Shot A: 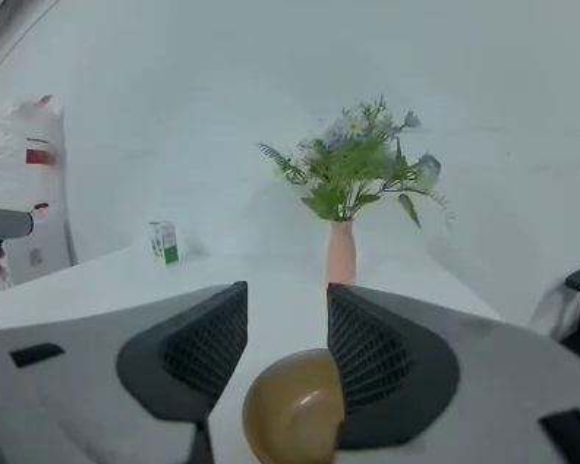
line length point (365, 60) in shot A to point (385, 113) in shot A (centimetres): 32.3
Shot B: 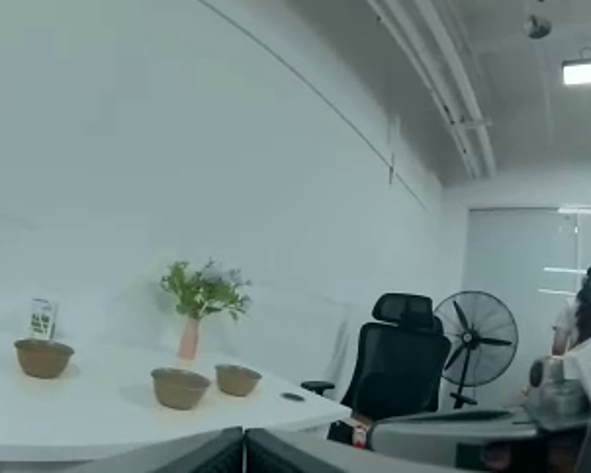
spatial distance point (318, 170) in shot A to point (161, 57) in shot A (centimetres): 62.9
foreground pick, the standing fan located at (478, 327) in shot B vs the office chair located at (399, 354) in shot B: office chair
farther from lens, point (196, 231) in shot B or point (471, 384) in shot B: point (471, 384) in shot B
